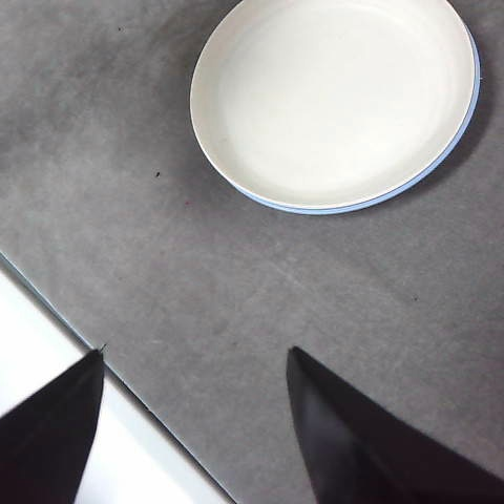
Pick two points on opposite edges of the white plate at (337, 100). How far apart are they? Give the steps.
Actual size ~ 20.4 cm
Edges: (190, 107), (475, 107)
Size in pixels = 475 - 190 = 285 px
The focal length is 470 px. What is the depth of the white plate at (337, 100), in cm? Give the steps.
Depth = focal length * actual size / size in pixels = 470 * 20.4 / 285 = 33.6 cm
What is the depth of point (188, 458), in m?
0.341
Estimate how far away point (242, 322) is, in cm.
35.4
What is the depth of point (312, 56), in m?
0.388
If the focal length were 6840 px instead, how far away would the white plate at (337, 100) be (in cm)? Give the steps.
Depth = focal length * actual size / size in pixels = 6840 * 20.4 / 285 = 489.6 cm
